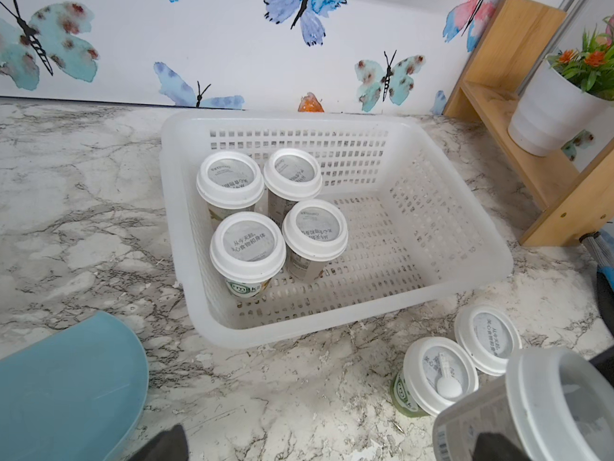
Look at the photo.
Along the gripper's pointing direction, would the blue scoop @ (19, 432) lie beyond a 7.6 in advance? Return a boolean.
False
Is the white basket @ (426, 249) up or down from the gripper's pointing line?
down
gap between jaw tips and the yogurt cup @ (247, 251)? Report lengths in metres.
0.221
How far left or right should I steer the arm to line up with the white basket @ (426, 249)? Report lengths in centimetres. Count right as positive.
+13.5
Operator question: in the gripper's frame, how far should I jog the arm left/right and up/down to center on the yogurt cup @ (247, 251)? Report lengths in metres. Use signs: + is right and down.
[-0.075, +0.032]
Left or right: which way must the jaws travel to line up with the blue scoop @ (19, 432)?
left
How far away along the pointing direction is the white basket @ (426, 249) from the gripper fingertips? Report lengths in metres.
0.340
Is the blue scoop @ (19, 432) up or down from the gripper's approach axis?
down
